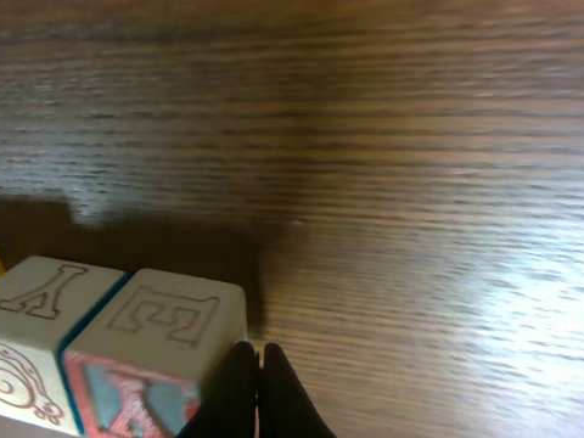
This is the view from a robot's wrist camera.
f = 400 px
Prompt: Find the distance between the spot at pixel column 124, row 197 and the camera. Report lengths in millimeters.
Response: Approx. 104 mm

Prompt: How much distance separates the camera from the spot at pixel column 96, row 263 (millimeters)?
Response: Approx. 115 mm

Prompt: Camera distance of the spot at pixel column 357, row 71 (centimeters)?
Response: Approx. 8.3 cm

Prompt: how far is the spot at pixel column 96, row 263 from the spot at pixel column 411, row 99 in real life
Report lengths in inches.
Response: Approx. 3.8 in

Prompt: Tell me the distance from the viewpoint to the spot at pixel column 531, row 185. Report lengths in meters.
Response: Approx. 0.087 m

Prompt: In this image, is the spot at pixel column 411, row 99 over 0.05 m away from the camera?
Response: Yes

